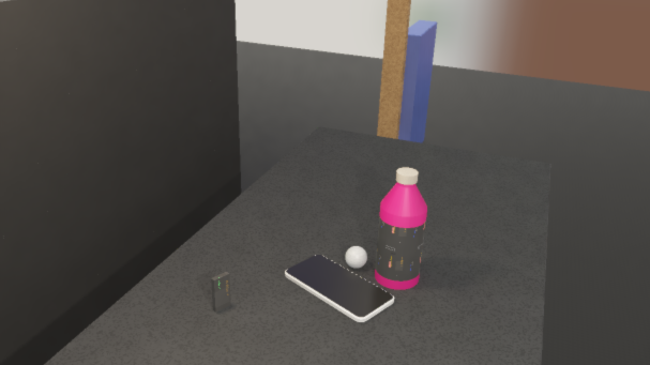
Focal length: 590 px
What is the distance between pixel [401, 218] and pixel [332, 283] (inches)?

around 5.6 in

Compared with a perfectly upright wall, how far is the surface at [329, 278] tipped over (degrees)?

around 90°

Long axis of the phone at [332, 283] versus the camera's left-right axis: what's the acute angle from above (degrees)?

around 45°

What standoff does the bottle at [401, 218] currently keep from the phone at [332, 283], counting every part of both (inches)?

around 0.6 in

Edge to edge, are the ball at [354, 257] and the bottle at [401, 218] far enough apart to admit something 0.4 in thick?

yes

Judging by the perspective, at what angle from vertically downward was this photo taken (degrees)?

around 65°

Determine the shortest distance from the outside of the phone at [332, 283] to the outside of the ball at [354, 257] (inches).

around 0.3 in

